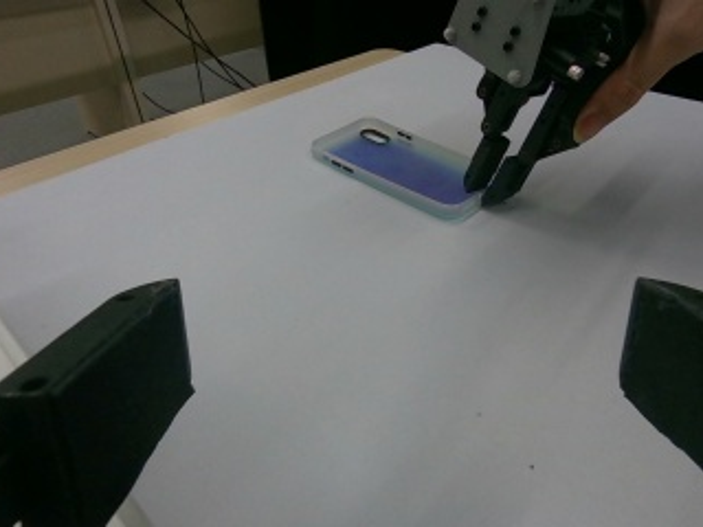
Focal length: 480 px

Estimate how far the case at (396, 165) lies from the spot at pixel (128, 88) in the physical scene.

Estimated: 1.528m.

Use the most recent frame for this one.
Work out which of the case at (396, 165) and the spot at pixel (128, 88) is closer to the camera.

The case at (396, 165) is closest.

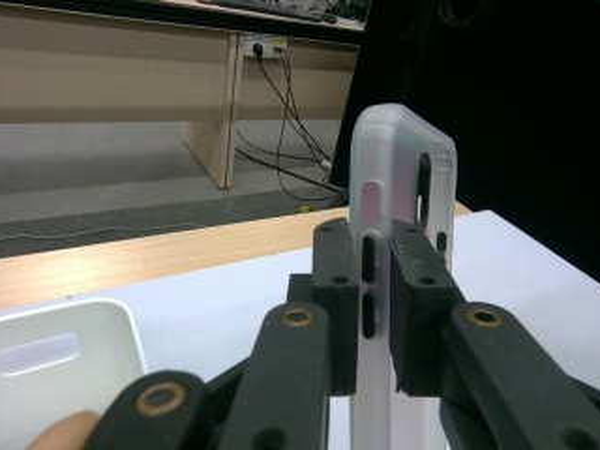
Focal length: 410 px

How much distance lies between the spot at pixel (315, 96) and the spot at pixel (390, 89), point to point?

About 0.466m apart.

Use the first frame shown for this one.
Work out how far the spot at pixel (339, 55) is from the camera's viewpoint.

It's 1.461m away.

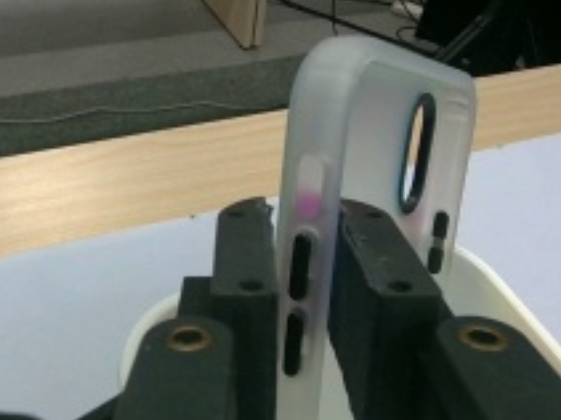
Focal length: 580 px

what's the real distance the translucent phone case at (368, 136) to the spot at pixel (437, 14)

About 1.504m, straight-line.

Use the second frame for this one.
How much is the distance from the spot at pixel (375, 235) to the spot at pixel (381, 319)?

roughly 0.022m

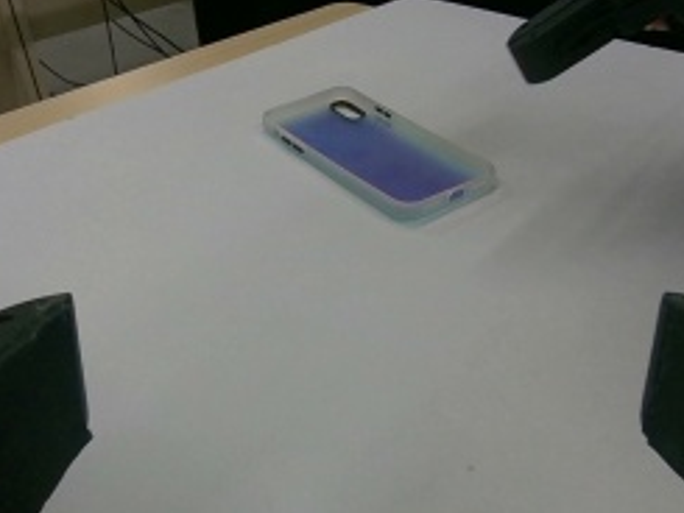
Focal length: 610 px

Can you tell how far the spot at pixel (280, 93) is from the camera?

About 0.461m from the camera.

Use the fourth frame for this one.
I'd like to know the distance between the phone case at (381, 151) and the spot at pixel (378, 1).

That's roughly 1.060m.

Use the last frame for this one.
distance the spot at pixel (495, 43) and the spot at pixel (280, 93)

The distance is about 0.212m.

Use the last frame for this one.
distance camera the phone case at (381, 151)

Roughly 0.384m.

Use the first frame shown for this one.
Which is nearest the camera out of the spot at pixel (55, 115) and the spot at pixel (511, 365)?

Going with the spot at pixel (511, 365).

